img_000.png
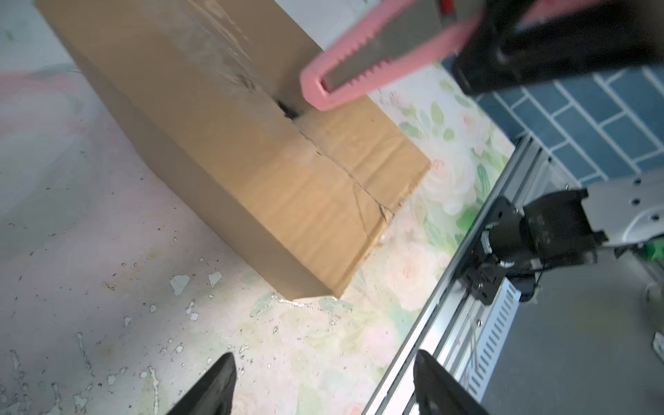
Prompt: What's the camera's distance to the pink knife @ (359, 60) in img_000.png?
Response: 109 mm

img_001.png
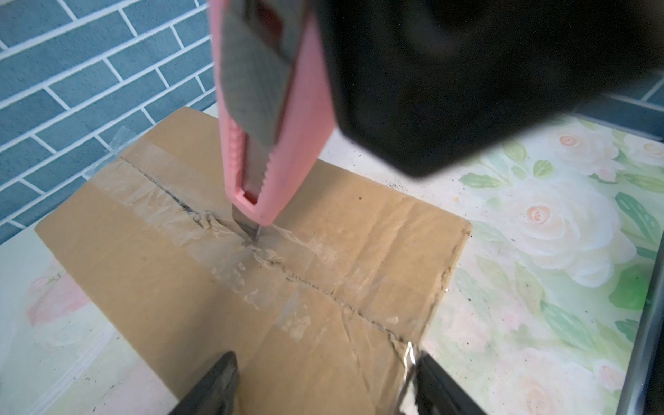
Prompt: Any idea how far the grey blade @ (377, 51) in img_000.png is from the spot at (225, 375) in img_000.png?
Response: 134 mm

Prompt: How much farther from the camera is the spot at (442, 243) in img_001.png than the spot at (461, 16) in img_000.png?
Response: 32 mm

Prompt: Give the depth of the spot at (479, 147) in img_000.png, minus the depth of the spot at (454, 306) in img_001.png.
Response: 225 mm

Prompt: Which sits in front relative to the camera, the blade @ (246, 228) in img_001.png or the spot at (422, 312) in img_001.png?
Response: the spot at (422, 312) in img_001.png

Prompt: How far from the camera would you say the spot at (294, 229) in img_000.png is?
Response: 139 mm

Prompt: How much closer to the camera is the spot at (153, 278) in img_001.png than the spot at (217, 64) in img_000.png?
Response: 33 mm

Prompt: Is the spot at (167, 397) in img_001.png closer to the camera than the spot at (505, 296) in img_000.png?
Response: yep

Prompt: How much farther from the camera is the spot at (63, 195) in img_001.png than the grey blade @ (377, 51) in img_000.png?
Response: 335 mm

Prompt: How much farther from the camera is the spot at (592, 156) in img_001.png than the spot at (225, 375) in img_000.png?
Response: 249 mm

